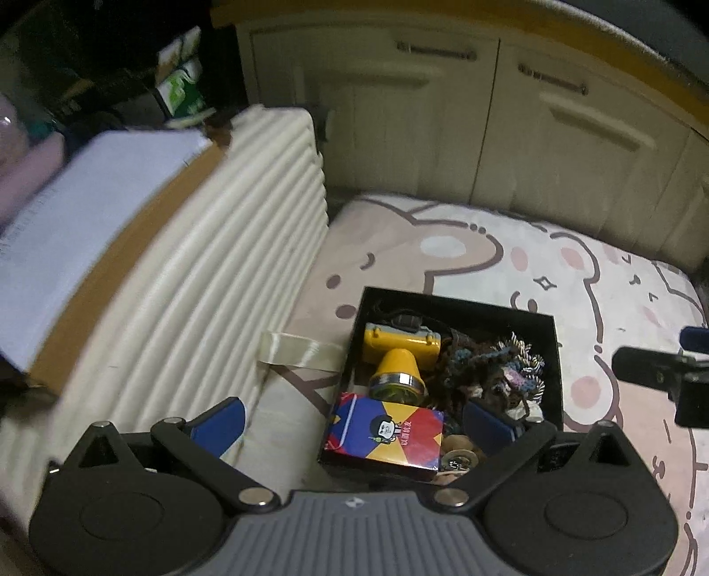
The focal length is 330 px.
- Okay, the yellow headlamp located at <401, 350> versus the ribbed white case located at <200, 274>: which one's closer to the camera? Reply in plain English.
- Of the yellow headlamp located at <401, 350> and the ribbed white case located at <200, 274>, the camera is closer to the ribbed white case.
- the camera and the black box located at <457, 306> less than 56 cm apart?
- yes
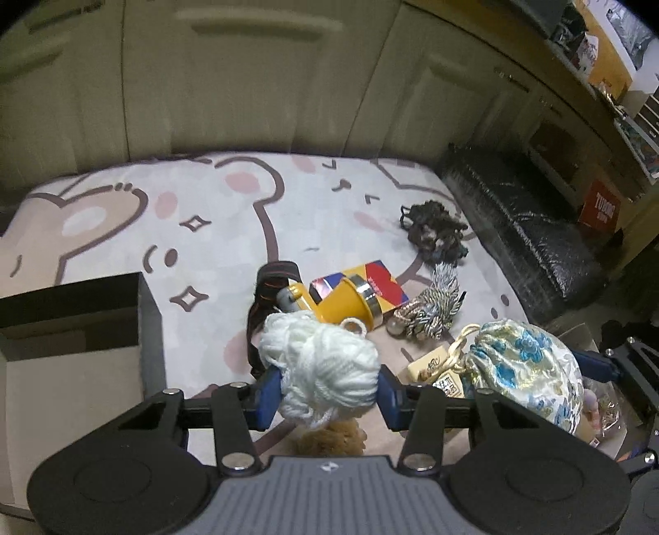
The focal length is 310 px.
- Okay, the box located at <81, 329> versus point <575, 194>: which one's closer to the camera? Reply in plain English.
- Of the box located at <81, 329> and point <575, 194>, the camera is closer to the box located at <81, 329>.
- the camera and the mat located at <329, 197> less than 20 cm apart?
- no
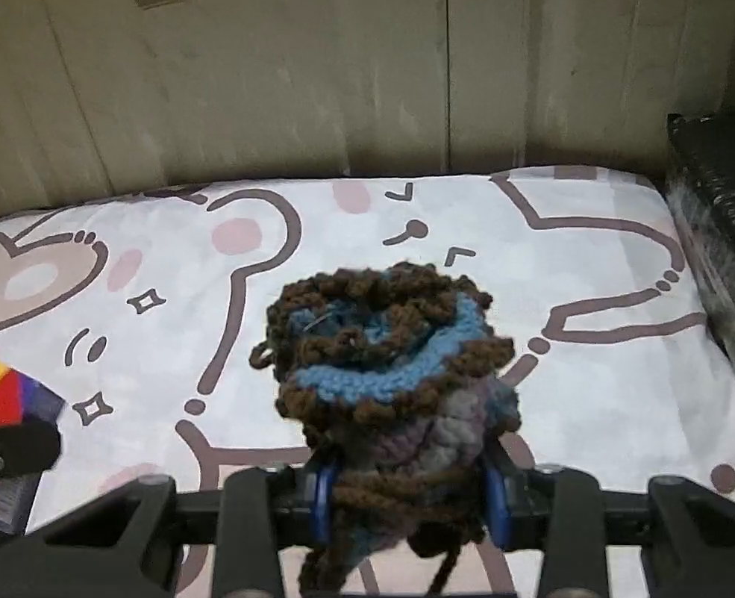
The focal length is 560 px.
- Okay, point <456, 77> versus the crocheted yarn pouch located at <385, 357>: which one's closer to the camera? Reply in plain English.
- Of point <456, 77> and the crocheted yarn pouch located at <385, 357>, the camera is closer to the crocheted yarn pouch located at <385, 357>.
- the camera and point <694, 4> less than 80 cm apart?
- yes
